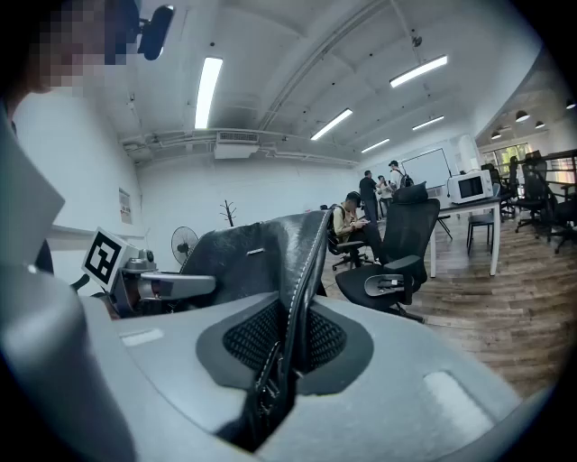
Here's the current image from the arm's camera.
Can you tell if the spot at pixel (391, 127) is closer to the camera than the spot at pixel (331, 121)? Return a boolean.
false
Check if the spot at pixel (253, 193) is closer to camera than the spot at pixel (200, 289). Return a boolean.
false
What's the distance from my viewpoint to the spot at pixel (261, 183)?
3.3 m
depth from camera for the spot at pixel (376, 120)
3.3 m
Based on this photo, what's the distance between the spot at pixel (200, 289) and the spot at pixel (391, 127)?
6.1 m
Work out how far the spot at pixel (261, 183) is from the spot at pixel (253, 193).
0.3 m
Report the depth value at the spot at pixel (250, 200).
3.1 m
